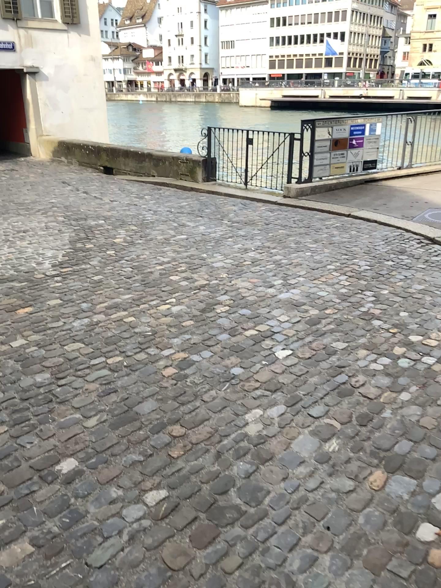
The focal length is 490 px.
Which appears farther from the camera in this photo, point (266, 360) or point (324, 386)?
point (266, 360)

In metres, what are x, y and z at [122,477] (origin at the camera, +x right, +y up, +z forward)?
(-0.40, -0.78, 2.02)

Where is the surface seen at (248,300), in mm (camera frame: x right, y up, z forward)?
(222, -104, 3809)

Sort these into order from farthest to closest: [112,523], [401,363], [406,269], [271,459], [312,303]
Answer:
[406,269] → [312,303] → [401,363] → [271,459] → [112,523]

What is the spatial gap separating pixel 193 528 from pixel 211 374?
41.9 inches

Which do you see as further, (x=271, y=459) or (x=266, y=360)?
(x=266, y=360)

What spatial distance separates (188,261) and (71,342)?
1788mm

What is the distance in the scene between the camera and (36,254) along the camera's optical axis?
15.9 ft

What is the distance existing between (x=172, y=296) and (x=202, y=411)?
1.55 m

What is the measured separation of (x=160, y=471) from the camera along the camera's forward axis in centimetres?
206

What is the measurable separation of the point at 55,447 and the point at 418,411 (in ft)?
5.77

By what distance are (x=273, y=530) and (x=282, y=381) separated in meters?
1.02

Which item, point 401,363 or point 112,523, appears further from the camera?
point 401,363

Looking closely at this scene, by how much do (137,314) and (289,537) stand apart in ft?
6.86

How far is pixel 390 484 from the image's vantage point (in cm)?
200

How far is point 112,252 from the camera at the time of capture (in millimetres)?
4914

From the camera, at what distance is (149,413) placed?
242cm

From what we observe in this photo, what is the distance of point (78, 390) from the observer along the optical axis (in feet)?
8.53

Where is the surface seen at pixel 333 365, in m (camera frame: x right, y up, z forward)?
(0.67, -0.46, 2.90)

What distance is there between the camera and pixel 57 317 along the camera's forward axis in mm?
3492

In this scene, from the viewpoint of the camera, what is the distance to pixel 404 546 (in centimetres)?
172

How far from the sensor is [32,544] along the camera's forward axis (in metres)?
1.71

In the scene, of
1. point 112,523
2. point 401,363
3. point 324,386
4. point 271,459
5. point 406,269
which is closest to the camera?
point 112,523
